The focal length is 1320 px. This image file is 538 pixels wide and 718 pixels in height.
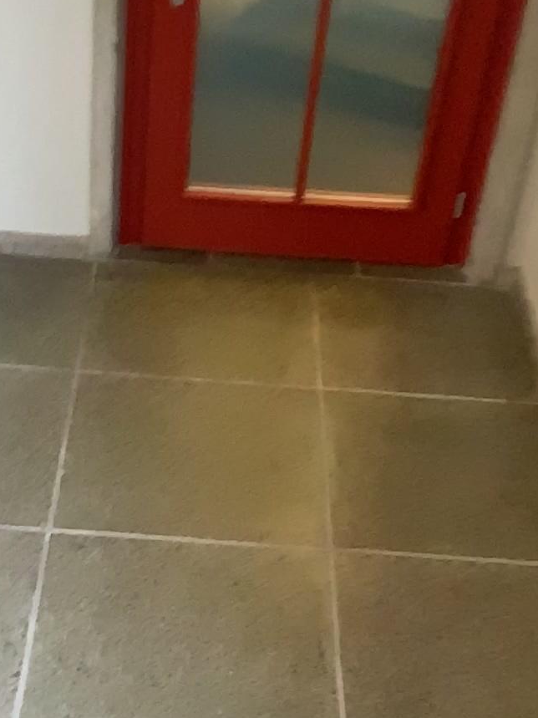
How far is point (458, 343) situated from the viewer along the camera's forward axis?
13.8ft

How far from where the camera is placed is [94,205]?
4304 mm

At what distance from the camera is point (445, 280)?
14.7ft

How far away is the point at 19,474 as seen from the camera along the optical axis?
3490 millimetres

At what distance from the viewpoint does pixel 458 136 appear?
13.9ft

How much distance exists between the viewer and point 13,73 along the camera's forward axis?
4047 millimetres

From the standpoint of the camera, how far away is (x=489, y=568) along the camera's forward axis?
11.1 feet

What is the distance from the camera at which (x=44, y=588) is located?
10.4 ft

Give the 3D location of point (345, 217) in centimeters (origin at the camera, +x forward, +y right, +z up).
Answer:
(446, 25, 47)

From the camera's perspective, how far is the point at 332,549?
3.39 m
